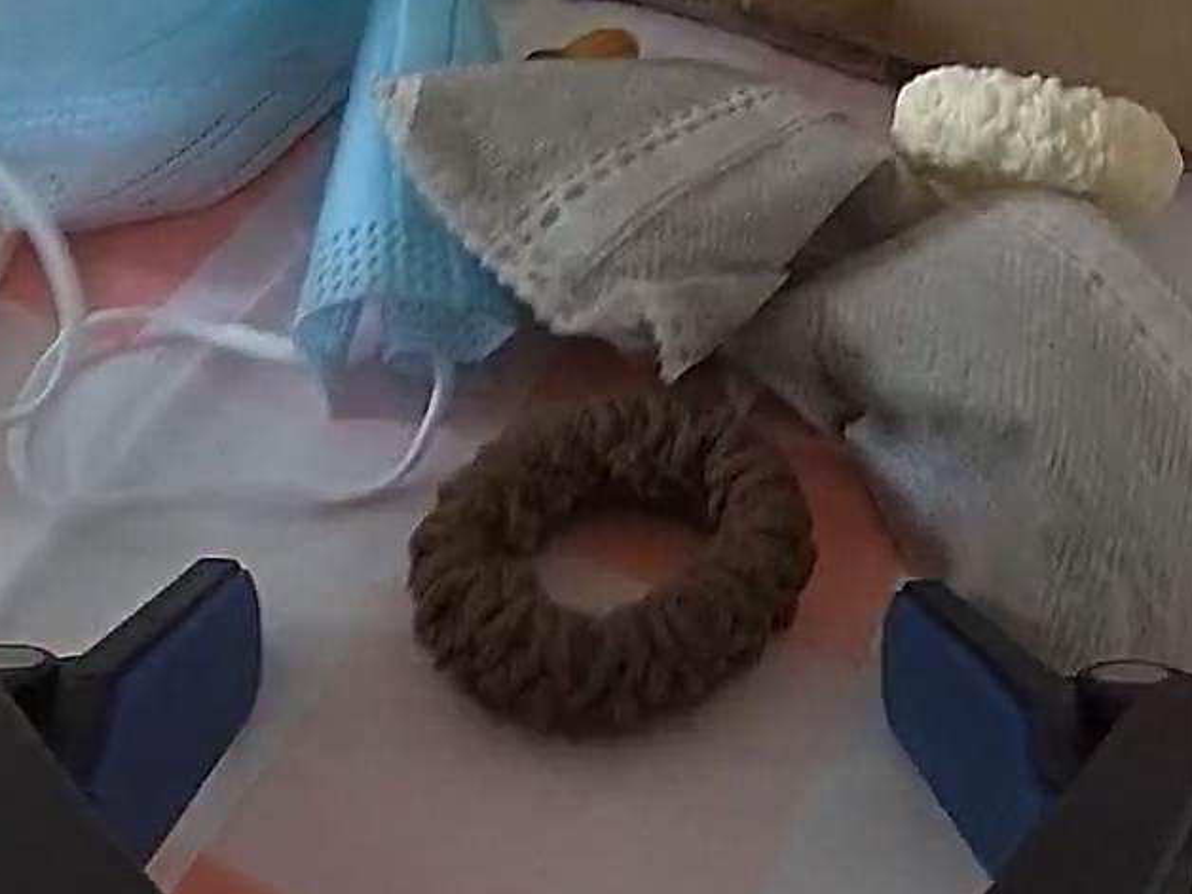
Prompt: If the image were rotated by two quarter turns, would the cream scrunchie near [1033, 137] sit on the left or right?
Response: left

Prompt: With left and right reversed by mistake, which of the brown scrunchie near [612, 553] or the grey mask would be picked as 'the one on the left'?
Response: the grey mask

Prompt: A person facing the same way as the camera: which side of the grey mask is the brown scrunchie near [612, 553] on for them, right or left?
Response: left

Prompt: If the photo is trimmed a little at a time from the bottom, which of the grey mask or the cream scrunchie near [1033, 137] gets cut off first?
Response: the grey mask

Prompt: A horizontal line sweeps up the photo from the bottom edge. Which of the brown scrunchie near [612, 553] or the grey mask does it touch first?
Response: the brown scrunchie

